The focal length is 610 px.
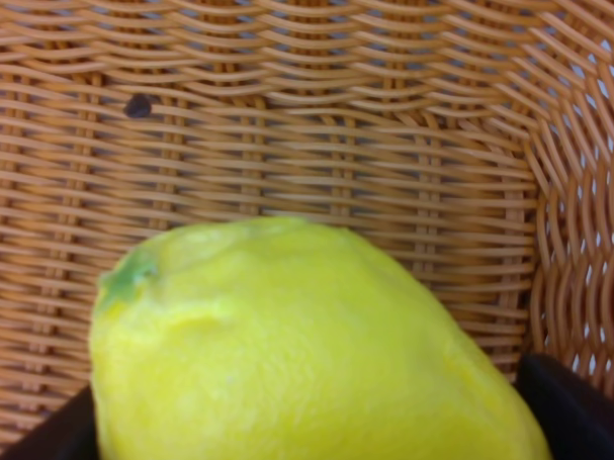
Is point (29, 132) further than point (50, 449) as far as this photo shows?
Yes

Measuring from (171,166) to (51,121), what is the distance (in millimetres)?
42

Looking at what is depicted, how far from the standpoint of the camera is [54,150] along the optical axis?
20.3 centimetres

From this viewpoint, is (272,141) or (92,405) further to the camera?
(272,141)

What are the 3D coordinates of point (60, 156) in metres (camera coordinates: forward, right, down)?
(0.203, -0.081, -0.024)

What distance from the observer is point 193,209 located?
0.202 meters

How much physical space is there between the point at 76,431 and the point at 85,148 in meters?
0.121

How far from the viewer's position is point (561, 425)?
0.389 feet

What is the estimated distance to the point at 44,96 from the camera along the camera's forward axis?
20.5 cm

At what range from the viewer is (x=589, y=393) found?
0.358ft

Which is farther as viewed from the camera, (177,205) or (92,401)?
(177,205)

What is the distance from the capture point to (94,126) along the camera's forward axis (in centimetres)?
20.5

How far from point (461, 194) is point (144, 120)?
0.109 m

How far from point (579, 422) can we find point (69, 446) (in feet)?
0.290

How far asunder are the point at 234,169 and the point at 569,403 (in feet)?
0.418

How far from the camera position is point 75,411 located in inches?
4.22

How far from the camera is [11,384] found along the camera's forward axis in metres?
0.197

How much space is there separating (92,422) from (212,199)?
0.338ft

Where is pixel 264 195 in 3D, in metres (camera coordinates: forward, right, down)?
(0.203, -0.014, -0.011)

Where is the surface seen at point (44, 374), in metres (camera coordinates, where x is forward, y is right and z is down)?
(0.197, -0.084, 0.046)

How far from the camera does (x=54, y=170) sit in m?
0.203
